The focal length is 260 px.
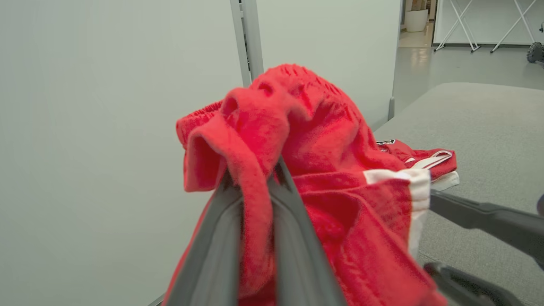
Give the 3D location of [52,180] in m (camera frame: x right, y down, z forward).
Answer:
(-0.417, 0.054, 0.451)

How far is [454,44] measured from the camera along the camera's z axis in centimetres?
358.4

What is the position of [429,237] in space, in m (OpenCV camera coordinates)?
(0.283, 0.152, 0.492)

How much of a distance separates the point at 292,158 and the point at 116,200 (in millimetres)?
577

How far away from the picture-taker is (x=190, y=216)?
717 mm

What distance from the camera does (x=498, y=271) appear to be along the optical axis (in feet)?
1.402

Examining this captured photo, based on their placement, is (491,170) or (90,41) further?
(491,170)

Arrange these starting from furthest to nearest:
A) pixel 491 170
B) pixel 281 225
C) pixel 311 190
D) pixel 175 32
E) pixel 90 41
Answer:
pixel 491 170
pixel 175 32
pixel 90 41
pixel 311 190
pixel 281 225

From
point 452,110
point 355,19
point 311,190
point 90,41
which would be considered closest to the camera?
point 311,190

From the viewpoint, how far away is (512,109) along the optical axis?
2.890 ft

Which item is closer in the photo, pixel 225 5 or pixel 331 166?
pixel 331 166

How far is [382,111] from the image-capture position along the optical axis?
1.463 meters

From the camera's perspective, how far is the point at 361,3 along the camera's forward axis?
104.0 centimetres

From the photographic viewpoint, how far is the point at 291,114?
98 millimetres

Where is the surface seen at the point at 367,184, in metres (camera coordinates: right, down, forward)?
(0.041, 0.013, 0.115)

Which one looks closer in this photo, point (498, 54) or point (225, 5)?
point (225, 5)

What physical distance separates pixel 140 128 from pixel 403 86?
2.655 metres

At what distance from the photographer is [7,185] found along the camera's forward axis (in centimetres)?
40.1

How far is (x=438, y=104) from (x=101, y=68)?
1.084 m

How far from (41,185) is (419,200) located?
0.591 m

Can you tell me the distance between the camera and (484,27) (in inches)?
129.29

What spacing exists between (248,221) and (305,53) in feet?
2.937

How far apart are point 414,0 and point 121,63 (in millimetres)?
5245
